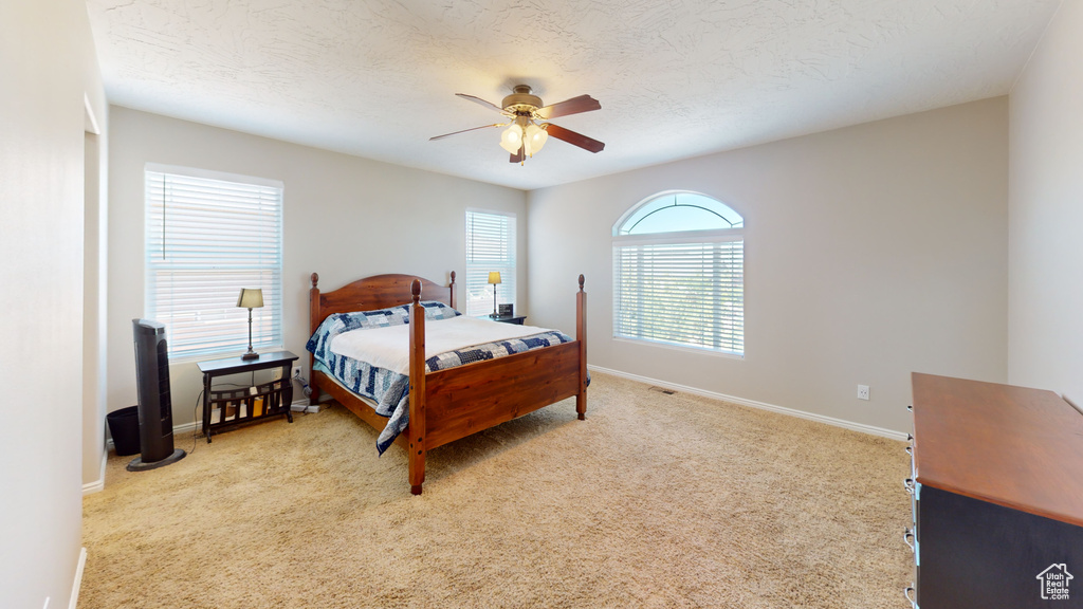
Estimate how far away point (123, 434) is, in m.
2.766
